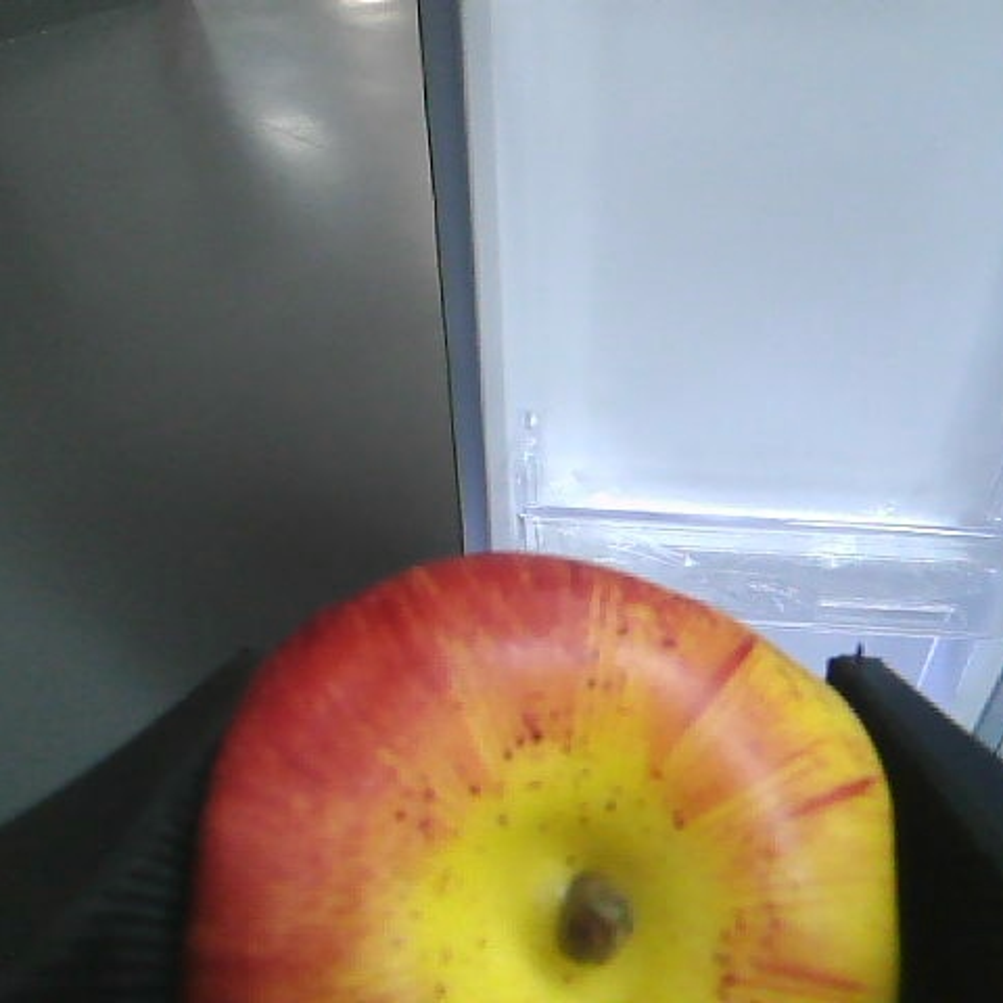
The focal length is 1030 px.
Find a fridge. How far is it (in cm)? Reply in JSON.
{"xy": [838, 297], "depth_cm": 51.9}
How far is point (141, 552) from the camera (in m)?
1.59
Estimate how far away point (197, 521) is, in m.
1.64
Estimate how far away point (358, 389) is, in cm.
188.8
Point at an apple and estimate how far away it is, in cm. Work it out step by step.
Location: (521, 778)
Edges: (212, 778), (882, 778)
Span in pixels = 882 - 212 = 670 px
Actual span ≈ 5.6 cm
Distance = focal length · actual span / span in pixels = 1030 · 5.6 / 670 = 8.6 cm
